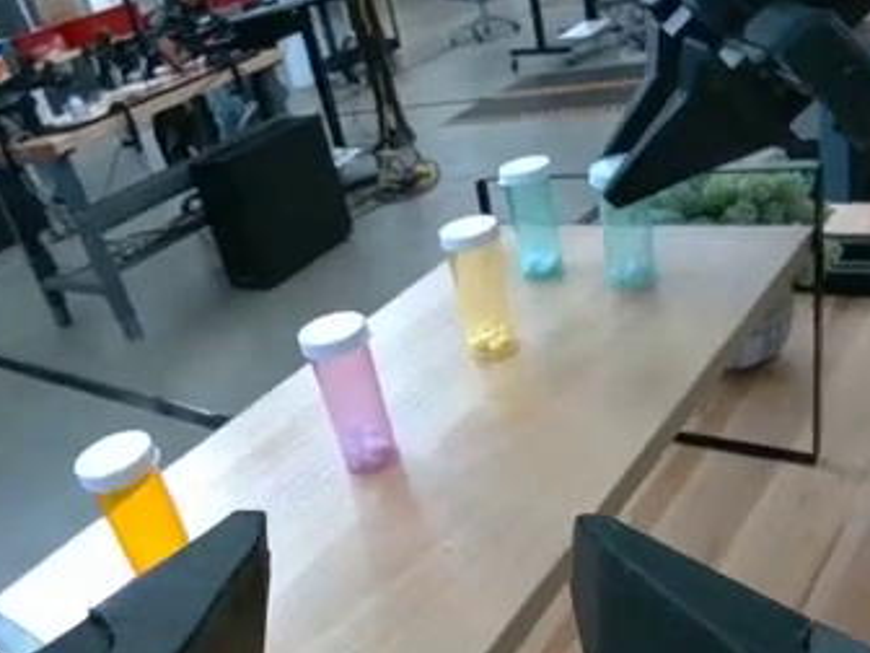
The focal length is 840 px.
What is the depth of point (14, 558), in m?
2.279
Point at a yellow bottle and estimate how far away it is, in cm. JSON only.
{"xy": [115, 467], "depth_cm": 27.1}
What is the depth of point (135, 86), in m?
3.663
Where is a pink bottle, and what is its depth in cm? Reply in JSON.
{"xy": [335, 338], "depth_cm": 31.2}
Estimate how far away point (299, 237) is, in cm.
362.1
